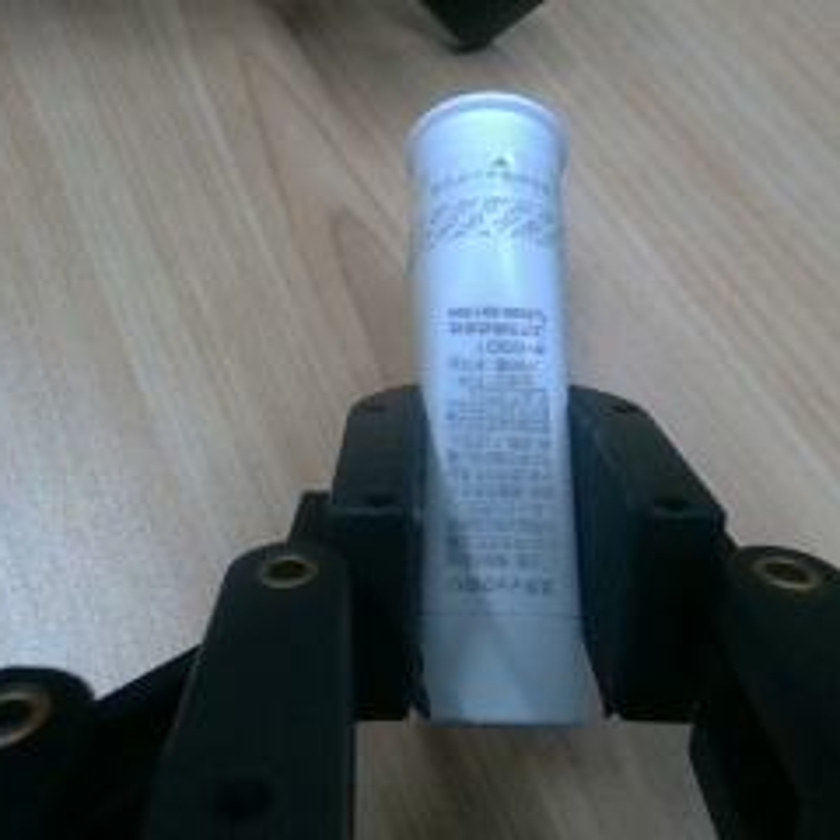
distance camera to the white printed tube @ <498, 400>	95 mm
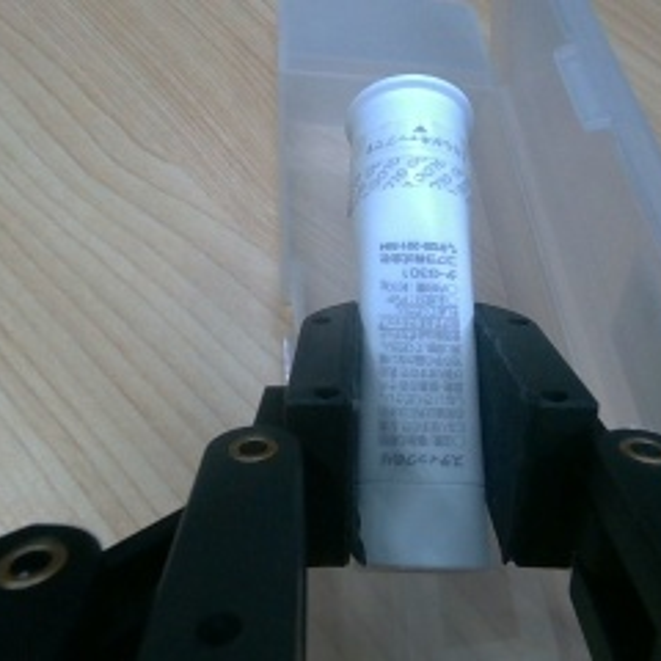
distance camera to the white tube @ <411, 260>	102 mm
